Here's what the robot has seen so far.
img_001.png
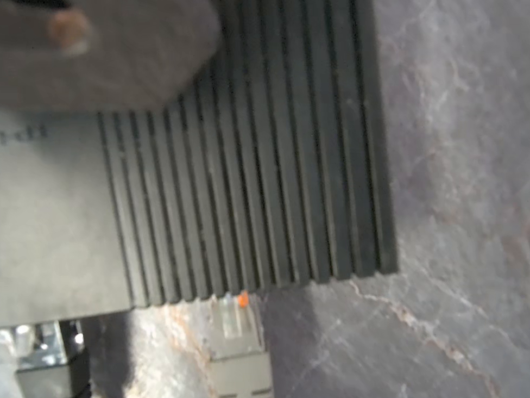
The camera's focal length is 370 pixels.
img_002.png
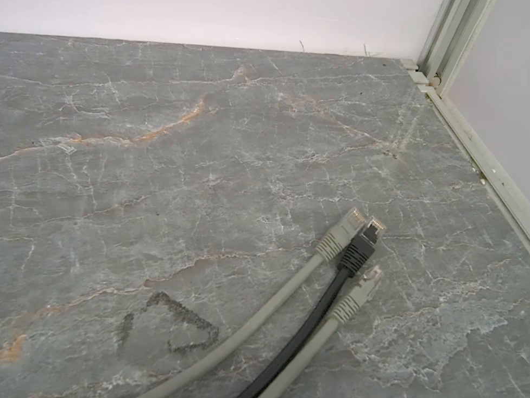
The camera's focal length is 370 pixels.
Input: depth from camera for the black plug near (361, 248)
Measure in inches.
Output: 8.5
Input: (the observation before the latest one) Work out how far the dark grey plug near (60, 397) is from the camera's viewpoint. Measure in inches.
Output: 3.1
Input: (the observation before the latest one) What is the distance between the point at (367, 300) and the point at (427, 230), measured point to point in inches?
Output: 0.9
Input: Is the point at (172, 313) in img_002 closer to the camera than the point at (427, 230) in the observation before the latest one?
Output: no
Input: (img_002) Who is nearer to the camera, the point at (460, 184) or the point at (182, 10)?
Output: point at (460, 184)
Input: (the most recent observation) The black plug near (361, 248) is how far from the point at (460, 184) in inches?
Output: 4.8
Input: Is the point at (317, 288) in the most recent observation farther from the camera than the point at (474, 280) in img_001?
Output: yes
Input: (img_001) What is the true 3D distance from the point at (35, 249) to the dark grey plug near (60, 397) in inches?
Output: 1.4
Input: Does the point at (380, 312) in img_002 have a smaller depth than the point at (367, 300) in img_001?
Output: no
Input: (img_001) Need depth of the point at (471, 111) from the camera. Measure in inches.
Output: 3.7
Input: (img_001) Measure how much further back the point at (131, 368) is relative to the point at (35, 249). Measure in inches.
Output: 1.1
